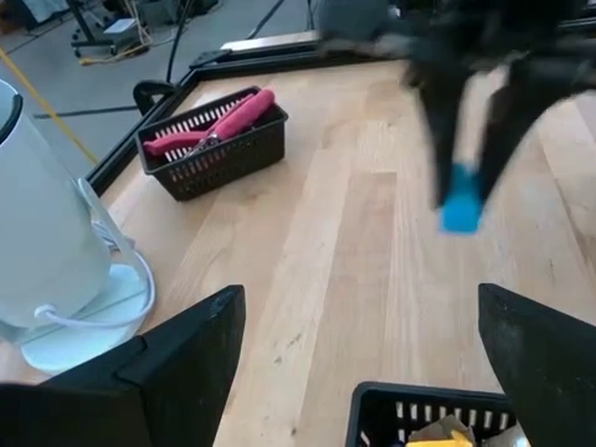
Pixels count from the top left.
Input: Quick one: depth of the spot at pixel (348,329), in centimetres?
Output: About 29.0 cm
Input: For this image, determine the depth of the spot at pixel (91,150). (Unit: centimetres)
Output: About 285.0 cm
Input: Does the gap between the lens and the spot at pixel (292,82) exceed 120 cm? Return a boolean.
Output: False
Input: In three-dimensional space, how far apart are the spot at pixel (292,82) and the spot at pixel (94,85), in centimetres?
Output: About 377.9 cm
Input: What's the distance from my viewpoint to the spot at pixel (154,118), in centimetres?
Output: About 61.6 cm
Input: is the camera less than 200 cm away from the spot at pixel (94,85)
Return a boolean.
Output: False
